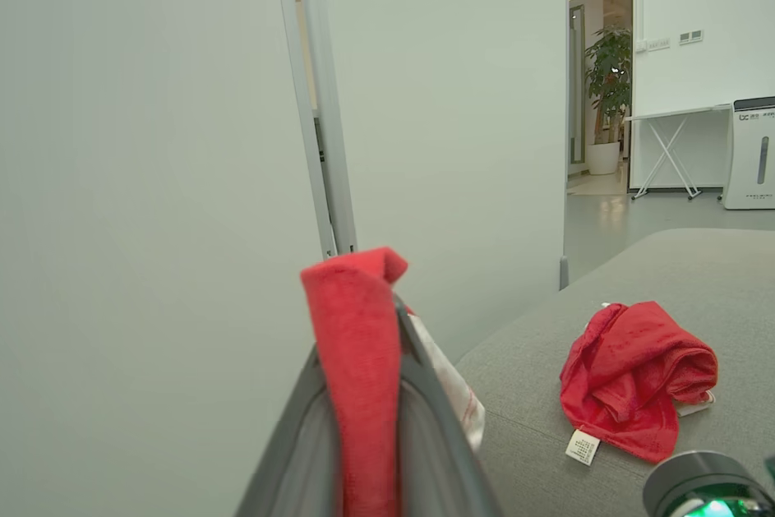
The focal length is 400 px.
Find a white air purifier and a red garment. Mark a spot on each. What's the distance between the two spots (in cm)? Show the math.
White air purifier: pixel (766, 117), depth ≈ 216.4 cm
Red garment: pixel (641, 364), depth ≈ 41.6 cm
Difference in the image plane ≈ 228.4 cm
Depth difference = 216.4 - 41.6 = 174.8 cm
Distance = √(difference in the image plane² + depth difference²) = √(228.4² + 174.8²) = 287.6 cm
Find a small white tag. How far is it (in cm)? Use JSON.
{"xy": [583, 445], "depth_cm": 40.3}
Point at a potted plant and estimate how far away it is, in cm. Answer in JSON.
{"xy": [608, 79], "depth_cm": 400.7}
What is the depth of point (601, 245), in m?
2.276
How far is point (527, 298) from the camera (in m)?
1.214
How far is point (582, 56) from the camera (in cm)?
395.7
